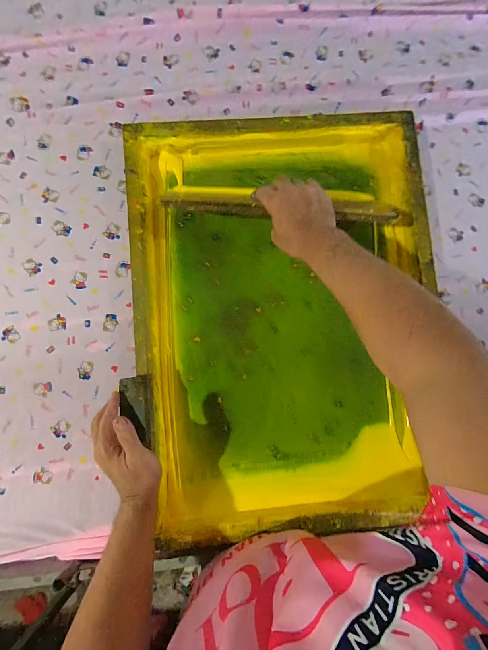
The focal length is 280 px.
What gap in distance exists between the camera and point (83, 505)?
44.7cm

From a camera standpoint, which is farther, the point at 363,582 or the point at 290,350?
the point at 290,350

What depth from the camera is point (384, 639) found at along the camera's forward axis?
16.2 cm

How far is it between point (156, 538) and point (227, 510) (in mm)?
120

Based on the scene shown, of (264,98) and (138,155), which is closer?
(138,155)

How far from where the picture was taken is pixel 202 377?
0.494 metres

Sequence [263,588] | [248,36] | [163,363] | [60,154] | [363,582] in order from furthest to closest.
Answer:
[248,36] → [60,154] → [163,363] → [263,588] → [363,582]

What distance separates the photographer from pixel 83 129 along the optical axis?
1.881ft

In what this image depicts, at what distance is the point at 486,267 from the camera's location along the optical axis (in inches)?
22.17

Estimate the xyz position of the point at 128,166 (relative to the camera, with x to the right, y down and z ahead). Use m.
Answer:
(-0.203, -0.269, 0.518)

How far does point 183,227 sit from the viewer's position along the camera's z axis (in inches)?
21.52

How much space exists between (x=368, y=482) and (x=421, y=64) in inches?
33.22

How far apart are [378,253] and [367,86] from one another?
33.5cm

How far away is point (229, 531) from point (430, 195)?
723 millimetres

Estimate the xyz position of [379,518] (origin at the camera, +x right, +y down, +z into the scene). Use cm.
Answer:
(21.9, 31.7, 42.4)

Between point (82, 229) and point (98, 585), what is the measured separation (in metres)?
0.556

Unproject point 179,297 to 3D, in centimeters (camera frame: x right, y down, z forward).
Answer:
(-12.0, -4.4, 52.0)

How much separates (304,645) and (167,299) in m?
0.472

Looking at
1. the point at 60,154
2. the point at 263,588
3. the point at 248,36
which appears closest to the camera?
the point at 263,588

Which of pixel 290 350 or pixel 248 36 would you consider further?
pixel 248 36

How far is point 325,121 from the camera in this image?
0.561 m

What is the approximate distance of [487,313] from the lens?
1.790 feet

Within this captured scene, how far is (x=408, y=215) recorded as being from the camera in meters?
0.541
